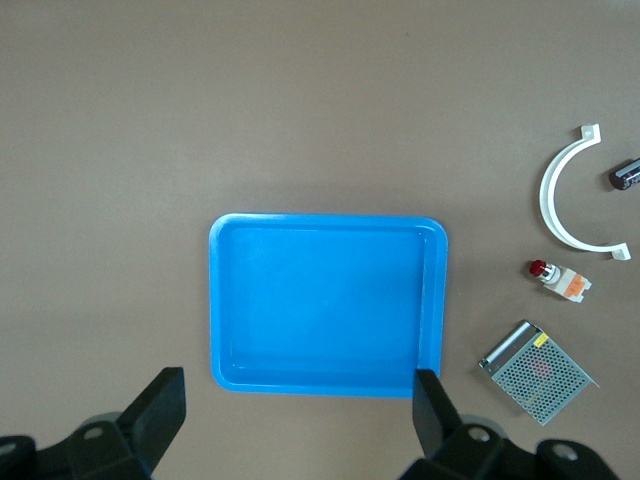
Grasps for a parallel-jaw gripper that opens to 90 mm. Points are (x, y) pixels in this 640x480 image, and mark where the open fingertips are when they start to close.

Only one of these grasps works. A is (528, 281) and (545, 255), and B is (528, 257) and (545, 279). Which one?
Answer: A

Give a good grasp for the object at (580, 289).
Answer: [[544, 295], [565, 261]]

